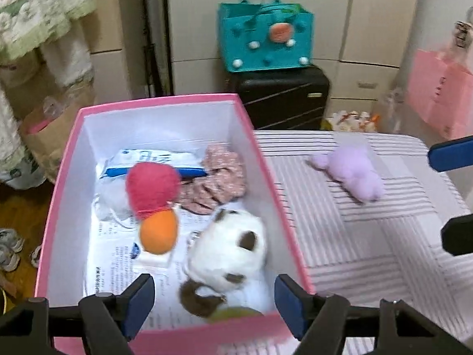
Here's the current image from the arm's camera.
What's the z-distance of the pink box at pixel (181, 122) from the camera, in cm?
39.5 centimeters
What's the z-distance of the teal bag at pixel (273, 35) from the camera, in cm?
80.4 centimeters
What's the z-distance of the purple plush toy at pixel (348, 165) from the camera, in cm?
40.9 centimeters
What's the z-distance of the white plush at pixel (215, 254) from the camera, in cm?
27.9 centimeters
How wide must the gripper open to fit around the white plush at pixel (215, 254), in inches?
2.6 inches
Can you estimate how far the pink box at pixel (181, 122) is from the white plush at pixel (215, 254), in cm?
19.9 centimeters
